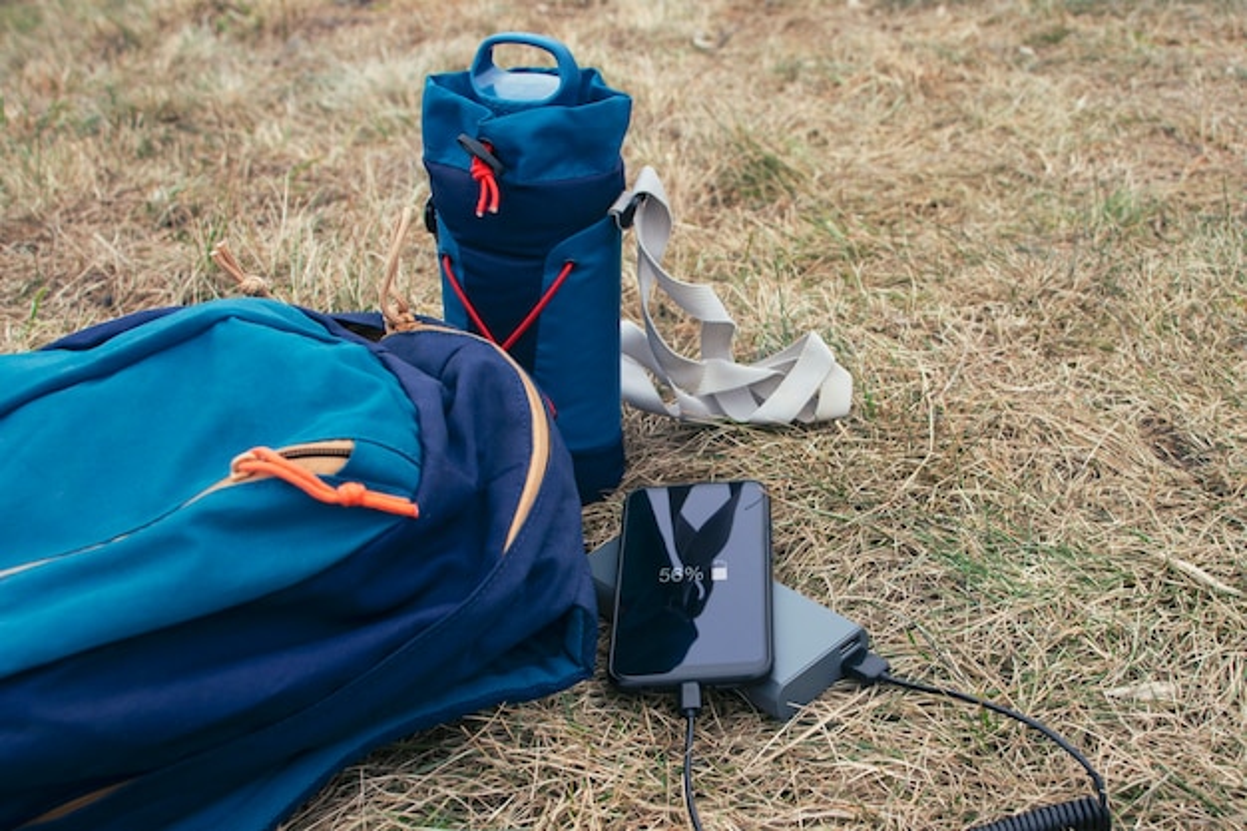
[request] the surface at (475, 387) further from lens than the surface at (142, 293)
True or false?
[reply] false
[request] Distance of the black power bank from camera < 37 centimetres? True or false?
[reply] false
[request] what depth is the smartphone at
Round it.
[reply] 93 centimetres
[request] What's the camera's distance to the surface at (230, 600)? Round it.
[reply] 78 centimetres
